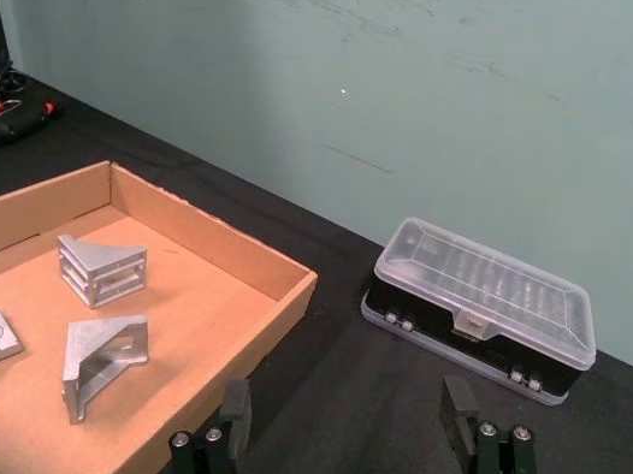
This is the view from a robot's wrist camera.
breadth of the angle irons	6 centimetres
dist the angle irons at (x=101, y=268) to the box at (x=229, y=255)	9 centimetres
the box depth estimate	36 centimetres
